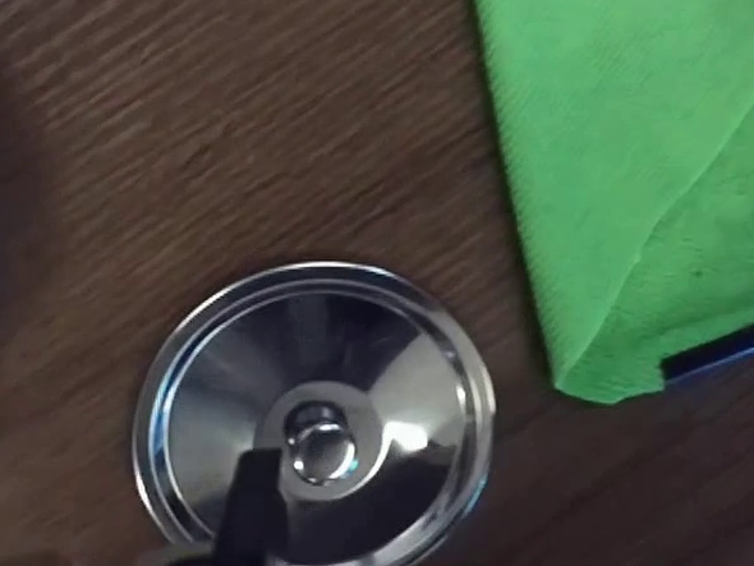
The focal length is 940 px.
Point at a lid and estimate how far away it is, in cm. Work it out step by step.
Pixel: (320, 367)
Endpoints: (160, 354), (478, 493)
Span in pixels = sqrt((478 - 160)**2 + (493 - 354)**2) = 347 px
Physical span ~ 9.4 cm
Depth = focal length * physical span / span in pixels = 940 * 9.4 / 347 = 25.5 cm
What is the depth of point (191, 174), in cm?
22.6
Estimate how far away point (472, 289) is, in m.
0.247
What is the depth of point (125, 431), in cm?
24.6
